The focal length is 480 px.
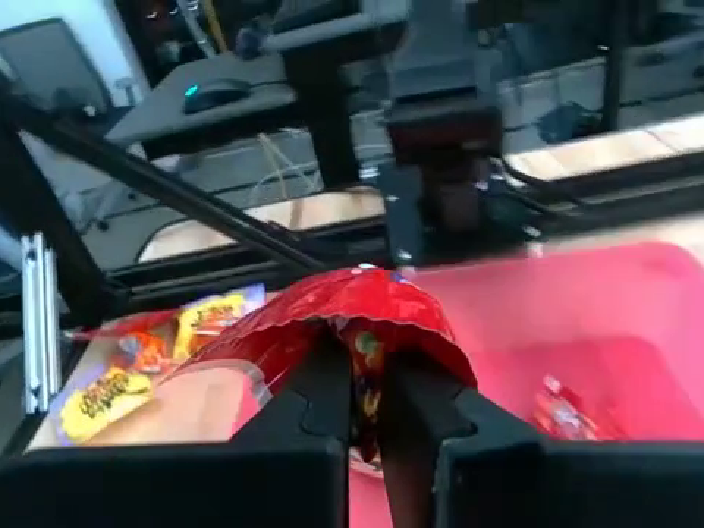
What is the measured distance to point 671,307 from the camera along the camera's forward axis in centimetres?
29.3

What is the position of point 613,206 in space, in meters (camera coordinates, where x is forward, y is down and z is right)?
(0.430, -0.051, 0.229)

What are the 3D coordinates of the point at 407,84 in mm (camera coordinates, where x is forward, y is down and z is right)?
(353, -132, 40)

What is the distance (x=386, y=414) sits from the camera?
8.4cm

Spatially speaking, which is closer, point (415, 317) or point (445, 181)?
point (415, 317)

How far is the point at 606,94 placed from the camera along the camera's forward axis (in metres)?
2.307

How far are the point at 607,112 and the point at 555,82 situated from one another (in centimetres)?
93.3

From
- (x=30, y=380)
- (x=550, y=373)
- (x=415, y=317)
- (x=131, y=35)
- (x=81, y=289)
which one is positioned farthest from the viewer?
(x=131, y=35)

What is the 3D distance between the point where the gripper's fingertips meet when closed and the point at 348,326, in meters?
0.013

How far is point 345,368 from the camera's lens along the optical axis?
8.1cm

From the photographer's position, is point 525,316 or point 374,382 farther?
point 525,316

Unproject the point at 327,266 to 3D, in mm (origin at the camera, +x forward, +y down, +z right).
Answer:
(425, 2, -22)

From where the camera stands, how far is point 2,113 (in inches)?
13.41

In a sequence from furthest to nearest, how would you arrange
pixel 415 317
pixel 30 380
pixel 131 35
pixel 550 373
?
pixel 131 35
pixel 30 380
pixel 550 373
pixel 415 317

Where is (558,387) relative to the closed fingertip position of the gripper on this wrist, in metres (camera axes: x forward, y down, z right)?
(0.189, 0.058, 0.122)

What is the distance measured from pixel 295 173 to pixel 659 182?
257.9cm

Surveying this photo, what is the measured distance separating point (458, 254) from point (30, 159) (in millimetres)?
364

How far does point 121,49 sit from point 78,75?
0.369 metres

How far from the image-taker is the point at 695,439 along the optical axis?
258 mm

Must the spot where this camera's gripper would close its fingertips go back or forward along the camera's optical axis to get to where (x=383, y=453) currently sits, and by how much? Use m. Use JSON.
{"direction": "back", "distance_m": 0.022}

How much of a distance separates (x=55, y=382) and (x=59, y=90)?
3099 millimetres

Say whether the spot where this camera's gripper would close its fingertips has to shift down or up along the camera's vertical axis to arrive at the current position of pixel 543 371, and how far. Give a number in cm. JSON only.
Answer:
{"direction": "down", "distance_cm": 5.1}

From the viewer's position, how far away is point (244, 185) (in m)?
2.938

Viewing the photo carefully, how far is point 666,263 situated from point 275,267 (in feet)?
0.993

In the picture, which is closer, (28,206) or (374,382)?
(374,382)

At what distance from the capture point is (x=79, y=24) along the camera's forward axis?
9.345 feet

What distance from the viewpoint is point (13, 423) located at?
0.366 metres
